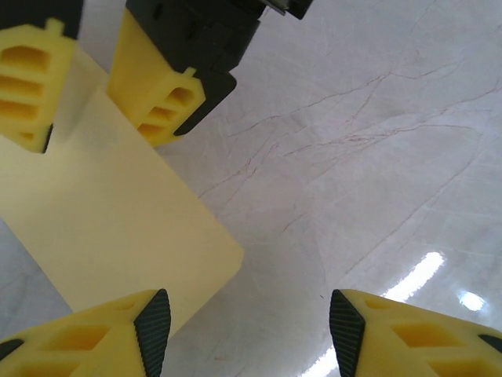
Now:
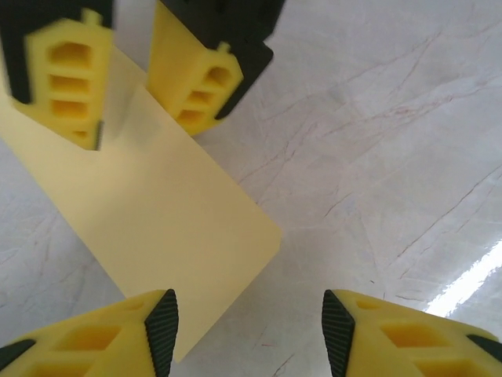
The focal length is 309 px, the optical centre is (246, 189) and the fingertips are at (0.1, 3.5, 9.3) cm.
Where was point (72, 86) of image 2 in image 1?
[23, 88]
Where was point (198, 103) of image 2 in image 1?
[158, 118]
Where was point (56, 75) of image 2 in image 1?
[6, 76]
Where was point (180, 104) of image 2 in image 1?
[141, 118]
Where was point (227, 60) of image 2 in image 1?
[192, 83]
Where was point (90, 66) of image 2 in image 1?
[46, 71]
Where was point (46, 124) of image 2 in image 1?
out of view
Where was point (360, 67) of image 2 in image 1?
[320, 95]
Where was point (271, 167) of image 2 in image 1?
[232, 183]
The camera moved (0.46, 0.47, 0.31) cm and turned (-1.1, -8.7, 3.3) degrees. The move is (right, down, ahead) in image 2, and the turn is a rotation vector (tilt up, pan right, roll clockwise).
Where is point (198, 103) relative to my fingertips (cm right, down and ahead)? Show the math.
In image 1: (158, 118)
Lens distortion: small
With the camera's turn undone = (158, 118) rotated by (1.1, 8.7, -3.3) degrees = (203, 118)
Shift in y = 118 - 103 = 15 px
Pixels from centre = 118 - 189 = -71 px
Depth = (focal length * move down - pixels from centre * move ahead) / shift = (309 * 0.47 - (-71) * 0.31) / 15 = (145.23 - (-22.01)) / 15 = 167.24 / 15 = 11.1 cm
Right of the camera = (x - centre x) * depth / focal length = (198 - 246) * 11.1 / 309 = -1.7 cm
Down from the camera = (y - centre y) * depth / focal length = (103 - 189) * 11.1 / 309 = -3.1 cm
From the fingertips = (right, down, depth) - fingertips = (-1.7, -3.1, 11.1) - (0.1, 3.5, 9.3) = (-1.8, -6.6, 1.8) cm
Between the fingers? no
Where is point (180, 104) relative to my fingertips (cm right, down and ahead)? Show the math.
In image 1: (141, 118)
Lens distortion: small
With the camera's turn undone = (141, 118) rotated by (1.1, 8.7, -3.3) degrees = (187, 119)
Shift in y = 119 - 104 = 15 px
Pixels from centre = 119 - 189 = -70 px
Depth = (focal length * move down - pixels from centre * move ahead) / shift = (309 * 0.47 - (-70) * 0.31) / 15 = (145.23 - (-21.7)) / 15 = 166.93 / 15 = 11.1 cm
Right of the camera = (x - centre x) * depth / focal length = (180 - 246) * 11.1 / 309 = -2.4 cm
Down from the camera = (y - centre y) * depth / focal length = (104 - 189) * 11.1 / 309 = -3.1 cm
From the fingertips = (right, down, depth) - fingertips = (-2.4, -3.1, 11.1) - (0.1, 3.5, 9.3) = (-2.5, -6.6, 1.8) cm
Between the fingers? no
